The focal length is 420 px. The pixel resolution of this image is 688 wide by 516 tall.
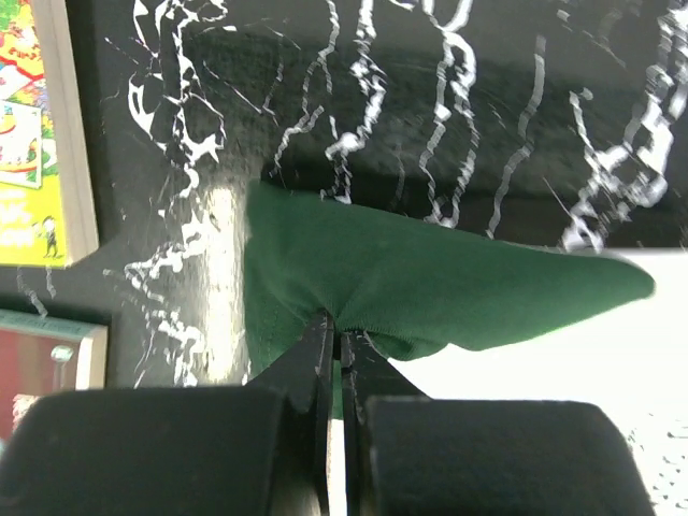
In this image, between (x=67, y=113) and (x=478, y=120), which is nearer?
(x=67, y=113)

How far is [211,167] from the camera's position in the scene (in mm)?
242

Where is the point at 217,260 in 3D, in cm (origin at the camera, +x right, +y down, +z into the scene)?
(-7.9, -0.1, 25.9)

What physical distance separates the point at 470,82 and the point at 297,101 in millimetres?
99

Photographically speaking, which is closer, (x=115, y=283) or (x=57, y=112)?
(x=57, y=112)

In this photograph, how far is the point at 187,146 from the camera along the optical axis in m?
0.237

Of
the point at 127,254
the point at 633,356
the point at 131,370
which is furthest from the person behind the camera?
the point at 633,356

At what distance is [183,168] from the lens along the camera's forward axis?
24.1 centimetres

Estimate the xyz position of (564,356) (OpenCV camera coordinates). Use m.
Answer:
(0.160, 0.069, 0.303)

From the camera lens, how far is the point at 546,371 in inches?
12.08

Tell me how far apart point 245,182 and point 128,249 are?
8.3cm

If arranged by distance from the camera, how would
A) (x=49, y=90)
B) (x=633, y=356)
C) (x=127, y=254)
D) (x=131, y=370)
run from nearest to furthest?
(x=49, y=90) → (x=127, y=254) → (x=131, y=370) → (x=633, y=356)

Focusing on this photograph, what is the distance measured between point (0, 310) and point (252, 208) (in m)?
0.168

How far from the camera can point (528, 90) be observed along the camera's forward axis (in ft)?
0.795

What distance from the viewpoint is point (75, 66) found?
220 mm

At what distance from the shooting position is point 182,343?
27.5cm

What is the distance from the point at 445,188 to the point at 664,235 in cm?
15.8

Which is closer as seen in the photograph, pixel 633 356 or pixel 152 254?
pixel 152 254

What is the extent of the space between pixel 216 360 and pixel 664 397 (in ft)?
1.118

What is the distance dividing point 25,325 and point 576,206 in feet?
1.139

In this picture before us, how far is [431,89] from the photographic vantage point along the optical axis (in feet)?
0.781

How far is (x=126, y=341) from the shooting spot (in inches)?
10.69

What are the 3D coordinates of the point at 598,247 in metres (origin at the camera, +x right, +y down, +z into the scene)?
(0.169, -0.010, 0.278)
